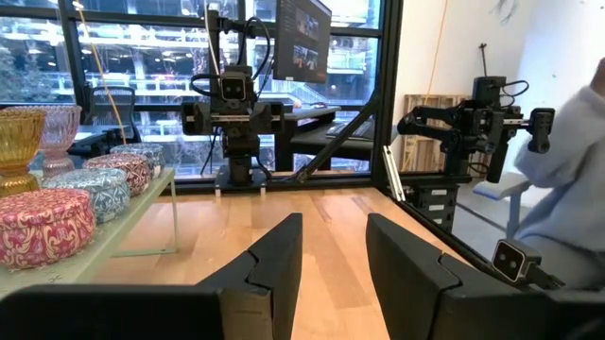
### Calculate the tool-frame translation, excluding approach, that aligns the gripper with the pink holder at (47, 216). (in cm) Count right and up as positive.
(-18.1, -4.0)

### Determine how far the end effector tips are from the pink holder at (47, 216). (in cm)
20.3

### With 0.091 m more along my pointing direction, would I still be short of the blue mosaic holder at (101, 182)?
yep

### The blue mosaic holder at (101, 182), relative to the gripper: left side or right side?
left

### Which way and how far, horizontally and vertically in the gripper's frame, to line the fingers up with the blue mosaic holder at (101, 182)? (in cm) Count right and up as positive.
(-19.1, -4.4)

